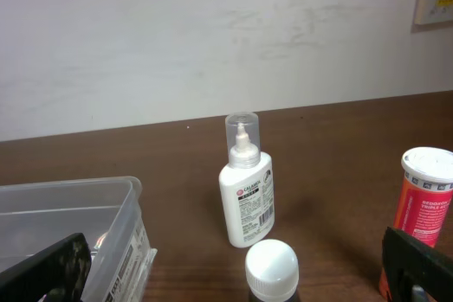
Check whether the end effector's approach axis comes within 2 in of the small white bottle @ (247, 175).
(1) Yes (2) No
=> 2
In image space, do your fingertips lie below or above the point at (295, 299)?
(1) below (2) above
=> 2
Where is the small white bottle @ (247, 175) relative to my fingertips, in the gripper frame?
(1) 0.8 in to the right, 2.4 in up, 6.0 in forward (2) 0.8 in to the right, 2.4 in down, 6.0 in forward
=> 2
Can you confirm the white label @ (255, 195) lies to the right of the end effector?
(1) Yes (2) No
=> 1
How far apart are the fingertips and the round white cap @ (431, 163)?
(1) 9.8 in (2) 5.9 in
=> 2
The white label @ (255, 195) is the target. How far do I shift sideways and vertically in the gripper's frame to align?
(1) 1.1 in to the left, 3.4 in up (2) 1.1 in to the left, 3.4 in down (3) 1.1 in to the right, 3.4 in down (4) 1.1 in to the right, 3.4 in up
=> 3
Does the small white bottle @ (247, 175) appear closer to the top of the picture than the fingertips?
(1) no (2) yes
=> 2
